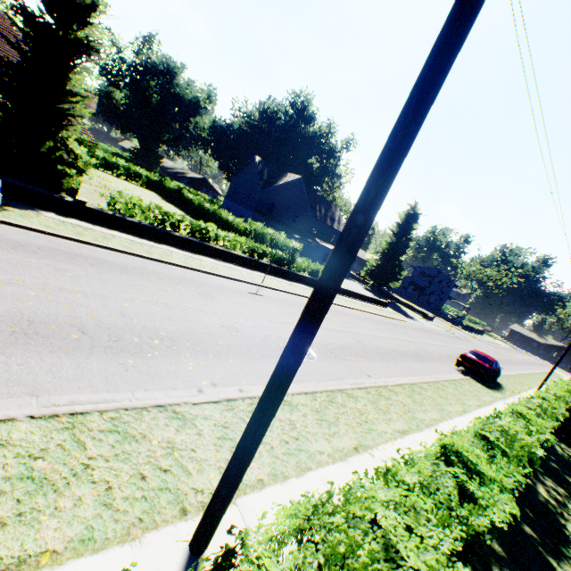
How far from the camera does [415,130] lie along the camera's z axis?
234 centimetres

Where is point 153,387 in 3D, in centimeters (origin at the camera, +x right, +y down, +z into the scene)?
(-257, 198, 554)

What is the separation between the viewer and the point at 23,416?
3848 millimetres

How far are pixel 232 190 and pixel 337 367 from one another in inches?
1665

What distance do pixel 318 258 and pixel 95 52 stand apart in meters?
36.1

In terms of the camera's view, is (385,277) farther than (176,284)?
Yes

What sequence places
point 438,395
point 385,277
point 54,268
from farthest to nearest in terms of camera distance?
point 385,277 → point 438,395 → point 54,268

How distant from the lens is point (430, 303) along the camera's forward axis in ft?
210

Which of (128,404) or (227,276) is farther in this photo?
(227,276)

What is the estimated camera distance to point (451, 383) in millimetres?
14906

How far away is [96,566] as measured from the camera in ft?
9.23

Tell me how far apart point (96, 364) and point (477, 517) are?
637 centimetres

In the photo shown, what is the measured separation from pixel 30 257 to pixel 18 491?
7367 mm

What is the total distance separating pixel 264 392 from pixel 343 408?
5.64m

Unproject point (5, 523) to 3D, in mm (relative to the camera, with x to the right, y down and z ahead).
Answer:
(-2757, 2344, 2814)

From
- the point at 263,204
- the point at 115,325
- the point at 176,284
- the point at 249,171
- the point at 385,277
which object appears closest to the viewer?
the point at 115,325

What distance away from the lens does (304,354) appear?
2.79 metres

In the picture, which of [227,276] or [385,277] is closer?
[227,276]

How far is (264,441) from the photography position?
17.5 feet

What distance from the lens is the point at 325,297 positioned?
2.61 m

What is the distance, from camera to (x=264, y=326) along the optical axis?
11.1 metres

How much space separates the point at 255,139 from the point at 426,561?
5828 centimetres

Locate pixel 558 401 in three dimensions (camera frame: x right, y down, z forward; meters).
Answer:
(14.34, 6.10, 14.97)
